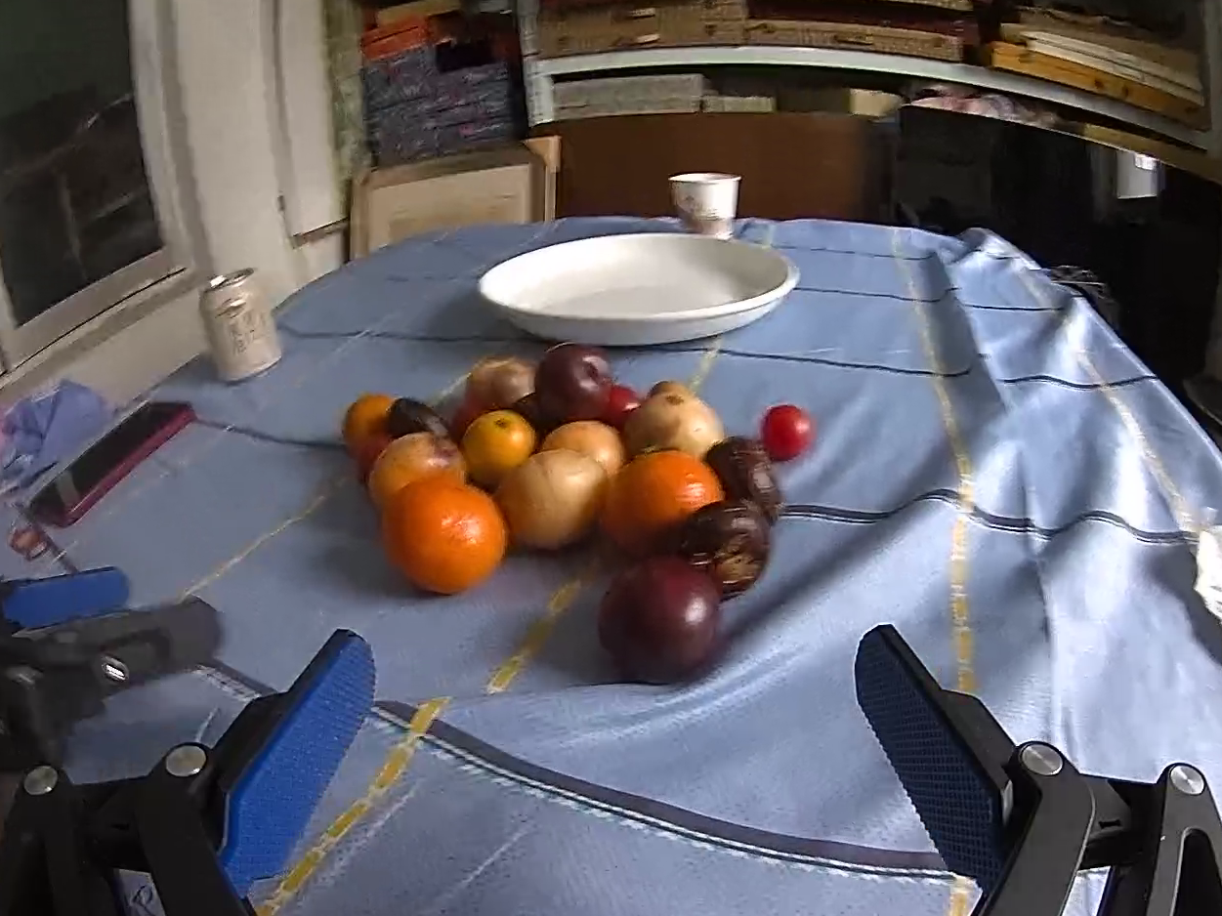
For which would a laser rangefinder at the camera measure a longer light flight time: the dark brown fruit seen at [659, 616] or the red phone seen at [149, 427]? -> the red phone
From the camera's view, does putting your hand on the right side of the red phone seen at [149, 427] and pushing move the red phone seen at [149, 427] toward the dark wrinkled fruit seen at [740, 462]? -> no
In a horizontally flipped copy of this photo, is the dark wrinkled fruit seen at [740, 462] to the left or right of the red phone seen at [149, 427]? -> left
If objects were handed over in order from the top of the image to the bottom, which of the red phone seen at [149, 427] or the dark brown fruit seen at [659, 616] would be handed over first? -> the red phone
